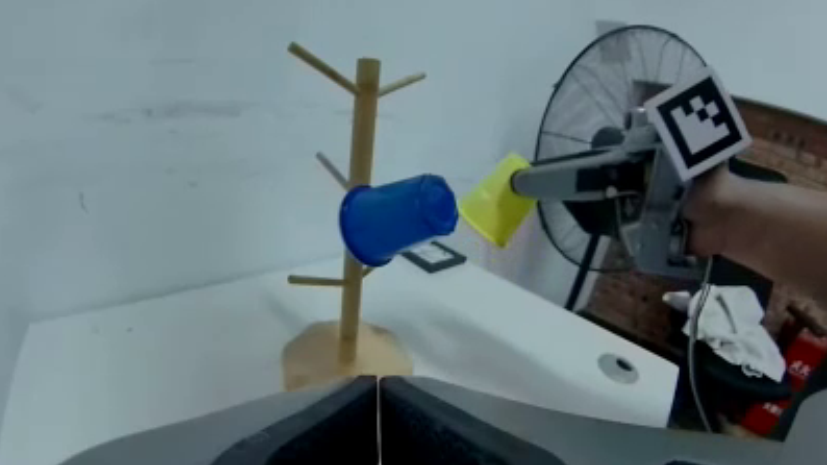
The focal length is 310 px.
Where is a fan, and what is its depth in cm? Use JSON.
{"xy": [628, 63], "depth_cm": 71.3}
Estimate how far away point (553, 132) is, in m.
0.78
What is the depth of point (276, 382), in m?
0.33
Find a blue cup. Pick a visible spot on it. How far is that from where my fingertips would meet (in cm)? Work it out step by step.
Where the fingertips would meet: at (392, 370), depth ~ 11.0 cm
Blue cup: at (396, 215), depth ~ 23.0 cm
Ahead = object depth - fingertip depth = 23.0 - 11.0 = 12.0 cm
Right of the fingertips ~ 1.1 cm
Down from the fingertips ~ -6.1 cm
Distance = sqrt(ahead**2 + right**2 + down**2) = sqrt(12.0**2 + 1.1**2 + (-6.1)**2) = 13.5 cm
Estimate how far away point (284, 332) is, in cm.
41.9
